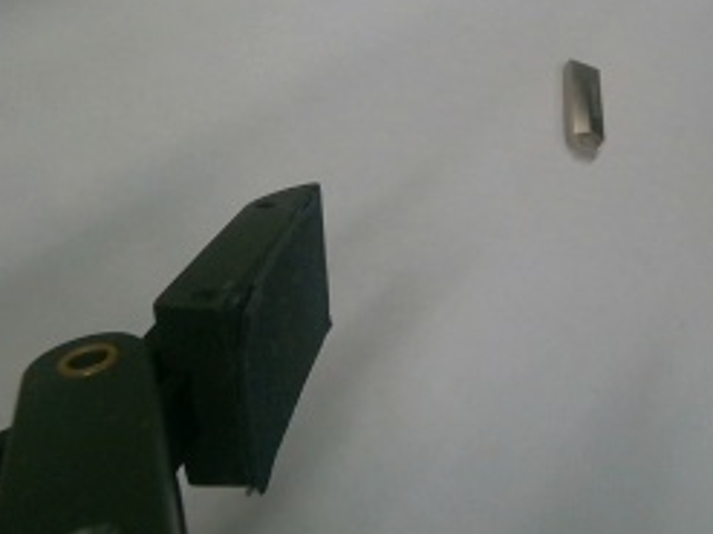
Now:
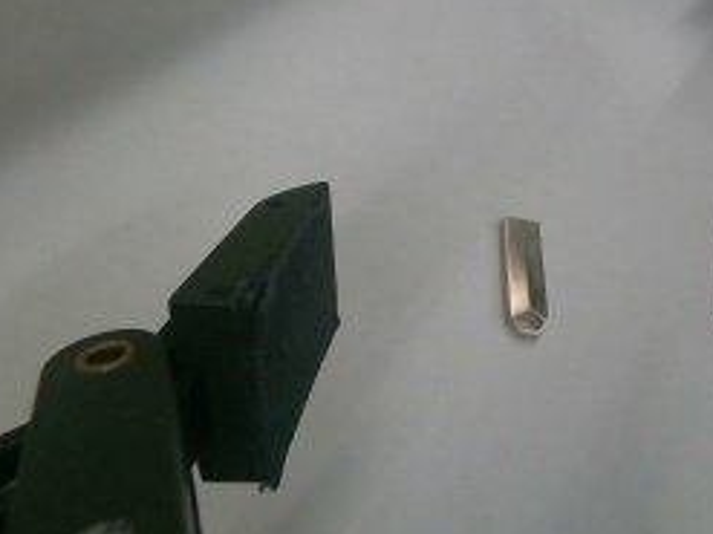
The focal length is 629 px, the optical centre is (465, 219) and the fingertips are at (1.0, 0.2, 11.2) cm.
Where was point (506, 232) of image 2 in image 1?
[569, 75]
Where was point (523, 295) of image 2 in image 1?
[584, 123]
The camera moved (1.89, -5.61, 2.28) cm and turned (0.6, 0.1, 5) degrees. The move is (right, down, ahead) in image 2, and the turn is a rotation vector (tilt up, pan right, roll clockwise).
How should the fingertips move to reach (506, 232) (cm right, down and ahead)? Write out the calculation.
In image 1: (569, 75)
Lens distortion: small
Without the rotation = (569, 75) rotated by (-0.6, -0.1, -5) degrees = (555, 74)
Disparity in y = 74 - 232 = -158 px
Pixels from centre = 74 - 219 = -145 px
Depth = (focal length * move down - pixels from centre * move ahead) / disparity = (629 * (-5.61) - (-145) * 2.28) / (-158) = (-3528.69 - (-330.6)) / (-158) = -3198.09 / (-158) = 20.2 cm
Right of the camera = (x - centre x) * depth / focal length = (506 - 465) * 20.2 / 629 = 1.3 cm
Down from the camera = (y - centre y) * depth / focal length = (232 - 219) * 20.2 / 629 = 0.4 cm
Offset = (right, down, depth) - fingertips = (1.3, 0.4, 20.2) - (1.0, 0.2, 11.2) = (0.3, 0.2, 9.0) cm
Between the fingers? no
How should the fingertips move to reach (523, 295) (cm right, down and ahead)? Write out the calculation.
In image 1: (584, 123)
Lens distortion: small
Without the rotation = (584, 123) rotated by (-0.6, -0.1, -5) degrees = (574, 120)
Disparity in y = 120 - 295 = -175 px
Pixels from centre = 120 - 219 = -99 px
Depth = (focal length * move down - pixels from centre * move ahead) / disparity = (629 * (-5.61) - (-99) * 2.28) / (-175) = (-3528.69 - (-225.72)) / (-175) = -3302.97 / (-175) = 18.9 cm
Right of the camera = (x - centre x) * depth / focal length = (523 - 465) * 18.9 / 629 = 1.7 cm
Down from the camera = (y - centre y) * depth / focal length = (295 - 219) * 18.9 / 629 = 2.3 cm
Offset = (right, down, depth) - fingertips = (1.7, 2.3, 18.9) - (1.0, 0.2, 11.2) = (0.7, 2.1, 7.7) cm
Between the fingers? no
